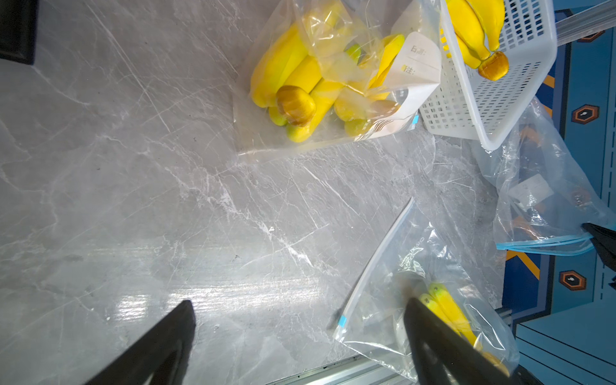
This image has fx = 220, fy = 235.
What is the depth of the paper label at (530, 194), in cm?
48.2
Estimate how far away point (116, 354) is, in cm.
21.6
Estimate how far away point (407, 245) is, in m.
0.409
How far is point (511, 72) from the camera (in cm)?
46.6
